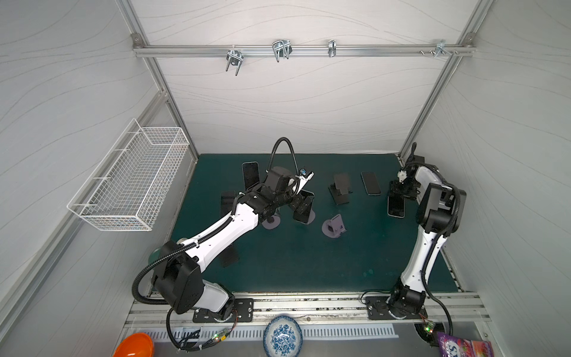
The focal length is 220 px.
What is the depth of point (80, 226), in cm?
55.2
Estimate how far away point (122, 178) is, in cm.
68.7
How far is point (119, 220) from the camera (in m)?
0.562
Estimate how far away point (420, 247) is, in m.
0.635
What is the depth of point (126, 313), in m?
0.741
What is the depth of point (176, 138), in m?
0.740
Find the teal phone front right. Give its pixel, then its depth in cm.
(371, 182), 111.9 cm
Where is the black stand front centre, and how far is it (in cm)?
(230, 255), 87.3 cm
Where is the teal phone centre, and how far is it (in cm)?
(299, 214), 73.2 cm
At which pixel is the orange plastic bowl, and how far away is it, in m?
(139, 344), 0.666 m
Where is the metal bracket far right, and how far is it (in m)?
(440, 46), 0.784 m
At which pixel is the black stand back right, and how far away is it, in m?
(340, 192), 0.995 m
